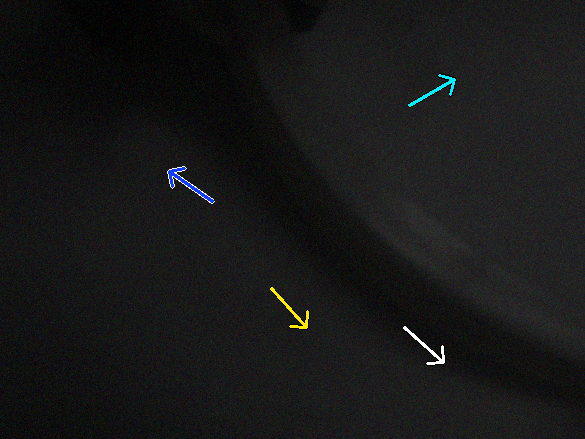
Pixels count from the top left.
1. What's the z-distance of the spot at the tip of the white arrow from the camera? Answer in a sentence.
Looking through the camera, the spot at the tip of the white arrow is about 118 mm away.
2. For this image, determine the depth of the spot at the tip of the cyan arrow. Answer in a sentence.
The estimated depth of the spot at the tip of the cyan arrow from the camera is 129 mm.
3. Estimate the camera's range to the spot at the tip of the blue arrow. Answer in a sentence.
The picture puts the spot at the tip of the blue arrow at a depth of 119 mm.
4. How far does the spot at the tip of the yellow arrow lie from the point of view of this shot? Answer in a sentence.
From the viewpoint of this photo, the spot at the tip of the yellow arrow is 116 mm away.
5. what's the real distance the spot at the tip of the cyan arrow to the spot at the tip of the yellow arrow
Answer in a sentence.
The spot at the tip of the cyan arrow and the spot at the tip of the yellow arrow sit about 43 mm from each other.
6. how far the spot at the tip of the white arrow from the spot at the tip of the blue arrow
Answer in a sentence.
From the spot at the tip of the white arrow to the spot at the tip of the blue arrow it is 45 mm.
